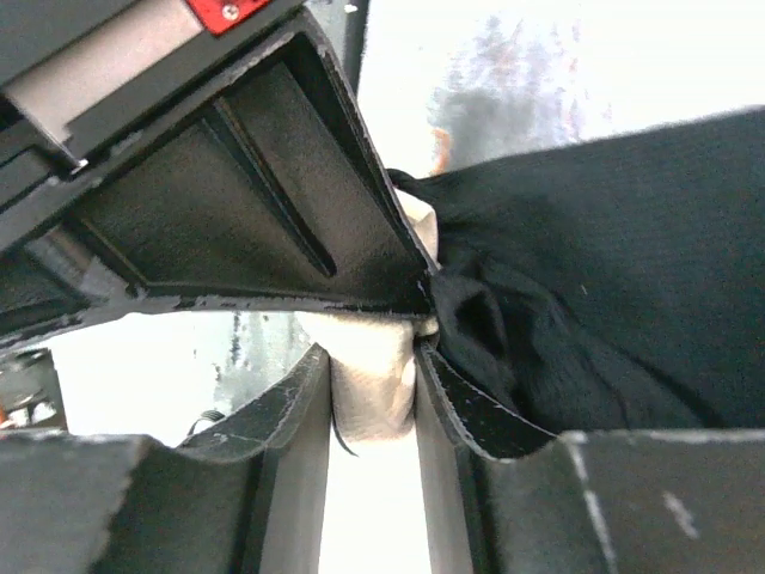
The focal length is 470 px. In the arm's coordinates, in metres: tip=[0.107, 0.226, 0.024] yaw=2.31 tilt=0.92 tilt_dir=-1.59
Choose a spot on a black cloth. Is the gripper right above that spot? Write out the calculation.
Black cloth: at (599, 289)
Where the gripper would land: (411, 336)
Error right in the picture: about 0.060 m
Error up in the picture: about 0.029 m
Picture right, in the arm's axes = (cos(yaw), sin(yaw)) = (cos(2.31), sin(2.31)) = (-0.674, 0.739)
Picture up, in the arm's axes = (-sin(yaw), cos(yaw)) = (-0.739, -0.674)
Move = error right * picture right + error up * picture up = 0.060 * (-0.674, 0.739) + 0.029 * (-0.739, -0.674) = (-0.062, 0.025) m
Target = tip + move = (0.107, 0.226) + (-0.062, 0.025) = (0.045, 0.251) m
Length of the move = sqrt((-0.062)^2 + 0.025^2) = 0.067 m
Lined up (within 0.02 m)? 0.067 >= 0.02, so no
